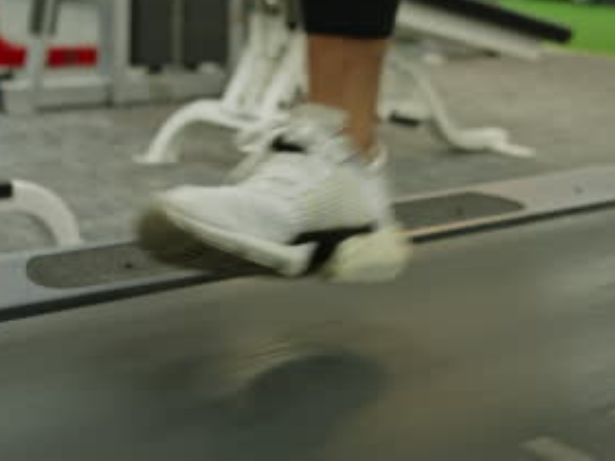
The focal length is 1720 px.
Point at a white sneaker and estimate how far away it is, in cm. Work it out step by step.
Position in the image: (286, 211)
Edges: (139, 225), (389, 200)
Apparent size = √((389 - 139)² + (225 - 200)²) = 251 px
Actual size ≈ 26.0 cm
Depth = focal length × actual size / apparent size = 1720 × 26.0 / 251 = 178.2 cm
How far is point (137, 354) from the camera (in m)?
1.800
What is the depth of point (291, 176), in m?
1.786
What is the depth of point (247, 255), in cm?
176.0
